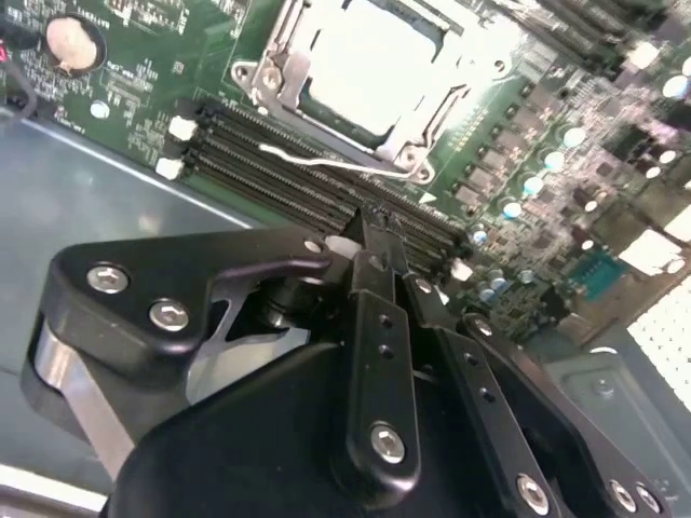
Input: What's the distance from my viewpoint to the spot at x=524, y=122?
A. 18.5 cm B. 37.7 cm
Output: A. 18.5 cm
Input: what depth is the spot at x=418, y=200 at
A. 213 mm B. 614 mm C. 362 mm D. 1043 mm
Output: A. 213 mm
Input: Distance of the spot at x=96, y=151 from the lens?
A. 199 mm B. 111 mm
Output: A. 199 mm
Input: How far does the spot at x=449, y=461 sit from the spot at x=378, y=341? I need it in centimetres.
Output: 2.4 cm
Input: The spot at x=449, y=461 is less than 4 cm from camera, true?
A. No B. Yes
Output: A. No
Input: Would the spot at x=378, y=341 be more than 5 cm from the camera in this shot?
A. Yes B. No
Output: A. Yes
